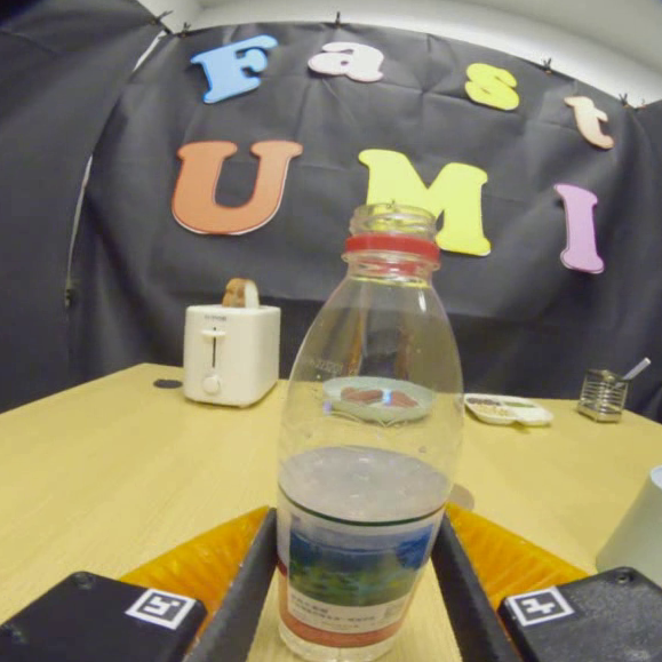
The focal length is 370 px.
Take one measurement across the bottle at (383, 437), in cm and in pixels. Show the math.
Real size ≈ 5.7 cm
Opposite edges: (282, 427), (460, 445)
Size in the image = √((460 - 282)² + (445 - 427)²) = 179 px
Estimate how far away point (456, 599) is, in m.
0.09
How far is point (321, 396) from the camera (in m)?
0.11
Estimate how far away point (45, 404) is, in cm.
42.4
